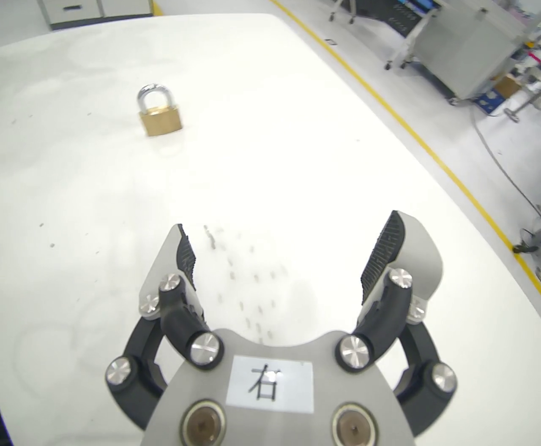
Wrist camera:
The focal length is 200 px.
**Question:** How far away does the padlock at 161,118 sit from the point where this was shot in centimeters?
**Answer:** about 23.9 centimetres

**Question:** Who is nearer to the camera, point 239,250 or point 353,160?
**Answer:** point 239,250

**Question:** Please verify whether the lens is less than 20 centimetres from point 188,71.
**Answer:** no

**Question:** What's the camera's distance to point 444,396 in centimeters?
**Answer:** about 5.4 centimetres

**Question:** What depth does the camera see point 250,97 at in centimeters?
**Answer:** about 32.0 centimetres

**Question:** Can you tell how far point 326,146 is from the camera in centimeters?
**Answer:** about 30.7 centimetres

